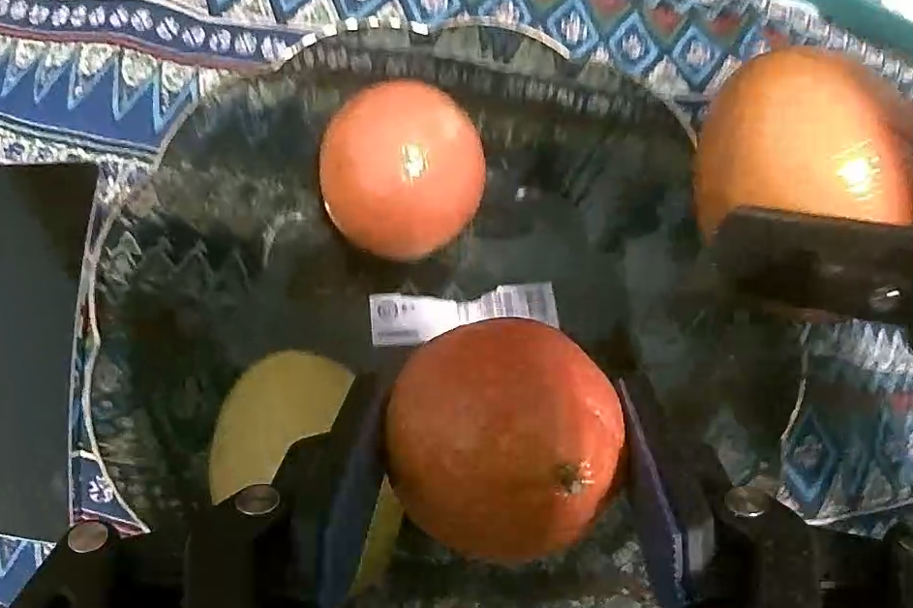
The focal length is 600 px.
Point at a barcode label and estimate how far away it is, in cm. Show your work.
Position in the image: (402, 321)
Edge pixels: (370, 321), (556, 308)
Span in pixels = √((556 − 370)² + (321 − 308)²) = 186 px
Real span ≈ 7.4 cm
Distance = focal length × real span ÷ span in pixels = 600 × 7.4 ÷ 186 = 23.9 cm
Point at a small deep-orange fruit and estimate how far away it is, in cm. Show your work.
Position in the image: (402, 160)
Edge pixels: (340, 109), (461, 231)
Span in pixels = √((461 − 340)² + (231 − 109)²) = 172 px
Real span ≈ 6.1 cm
Distance = focal length × real span ÷ span in pixels = 600 × 6.1 ÷ 172 = 21.3 cm
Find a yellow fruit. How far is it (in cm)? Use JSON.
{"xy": [289, 395], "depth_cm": 15.6}
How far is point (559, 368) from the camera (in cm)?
10.1
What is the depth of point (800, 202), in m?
0.106
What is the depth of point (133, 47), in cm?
23.4
